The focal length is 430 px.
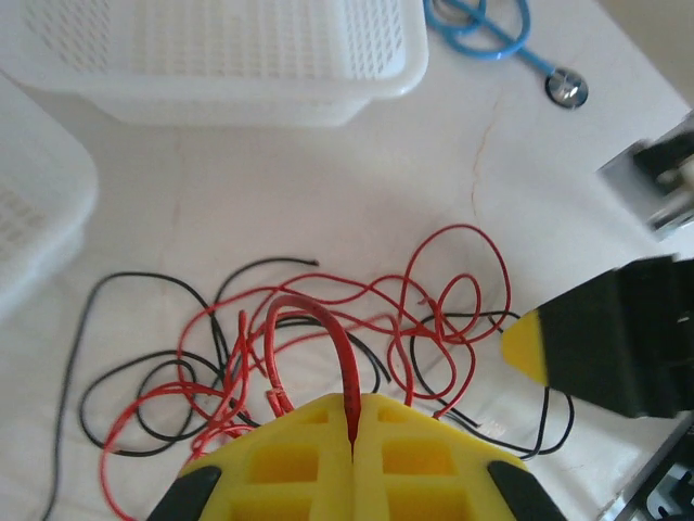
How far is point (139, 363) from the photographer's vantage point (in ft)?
0.996

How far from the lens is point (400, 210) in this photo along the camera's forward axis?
1.215 ft

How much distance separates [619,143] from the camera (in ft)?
1.421

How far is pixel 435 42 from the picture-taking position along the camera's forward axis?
42.2cm

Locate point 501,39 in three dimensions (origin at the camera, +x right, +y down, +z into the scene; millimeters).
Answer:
(156, -224, 430)

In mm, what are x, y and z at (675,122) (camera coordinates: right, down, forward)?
(352, -148, 454)

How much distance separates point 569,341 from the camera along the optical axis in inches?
7.25

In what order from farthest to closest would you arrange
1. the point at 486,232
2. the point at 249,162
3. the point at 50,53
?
the point at 486,232 > the point at 249,162 > the point at 50,53

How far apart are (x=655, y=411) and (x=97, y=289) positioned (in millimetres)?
339

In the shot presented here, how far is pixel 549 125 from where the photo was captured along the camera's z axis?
42.2 centimetres

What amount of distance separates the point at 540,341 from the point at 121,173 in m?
0.319

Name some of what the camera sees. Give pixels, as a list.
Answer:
- red cable (347, 375)

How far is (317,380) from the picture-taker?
0.323m

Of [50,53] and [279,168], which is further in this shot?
[279,168]

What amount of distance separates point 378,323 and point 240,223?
137 millimetres

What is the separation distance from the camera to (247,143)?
360mm

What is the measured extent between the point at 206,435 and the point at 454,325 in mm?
208

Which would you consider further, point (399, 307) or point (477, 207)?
point (477, 207)
